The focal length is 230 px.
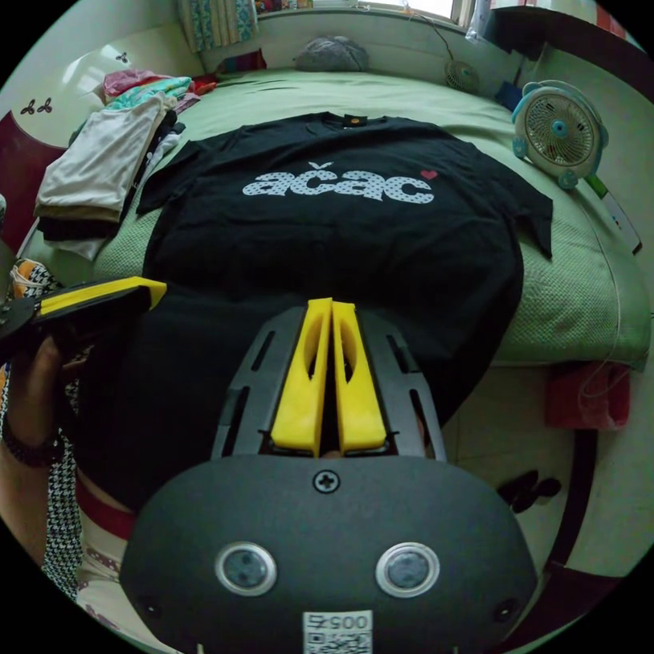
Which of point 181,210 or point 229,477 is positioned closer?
point 229,477

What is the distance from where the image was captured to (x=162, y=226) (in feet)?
0.96

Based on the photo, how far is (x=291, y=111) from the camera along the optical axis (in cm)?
42.0

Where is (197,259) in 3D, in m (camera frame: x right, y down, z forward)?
(-0.181, -0.091, 0.275)

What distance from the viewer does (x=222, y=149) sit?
1.153ft

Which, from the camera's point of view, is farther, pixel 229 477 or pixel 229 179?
pixel 229 179

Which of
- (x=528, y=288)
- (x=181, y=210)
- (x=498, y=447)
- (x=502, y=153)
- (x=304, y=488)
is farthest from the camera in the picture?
(x=498, y=447)

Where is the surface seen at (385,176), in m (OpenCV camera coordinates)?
(0.094, -0.242, 0.307)

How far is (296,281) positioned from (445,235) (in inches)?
7.87

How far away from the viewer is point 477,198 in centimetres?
27.8

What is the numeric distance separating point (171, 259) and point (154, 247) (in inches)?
2.28

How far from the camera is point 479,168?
1.003 feet

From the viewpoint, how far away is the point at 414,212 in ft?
0.88

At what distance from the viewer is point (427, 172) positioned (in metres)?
0.30

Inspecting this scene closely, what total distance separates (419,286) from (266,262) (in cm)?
18.5

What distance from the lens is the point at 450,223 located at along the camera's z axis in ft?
0.85

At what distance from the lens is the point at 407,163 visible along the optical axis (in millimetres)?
313

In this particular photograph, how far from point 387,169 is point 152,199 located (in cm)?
44.8

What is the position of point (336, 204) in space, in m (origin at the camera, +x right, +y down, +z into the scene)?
(0.012, -0.168, 0.282)

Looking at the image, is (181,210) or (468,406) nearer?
(181,210)

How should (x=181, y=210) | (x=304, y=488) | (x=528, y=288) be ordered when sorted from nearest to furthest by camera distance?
(x=304, y=488), (x=528, y=288), (x=181, y=210)

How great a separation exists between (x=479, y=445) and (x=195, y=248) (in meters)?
0.92

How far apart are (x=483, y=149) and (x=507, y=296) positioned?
42.4cm
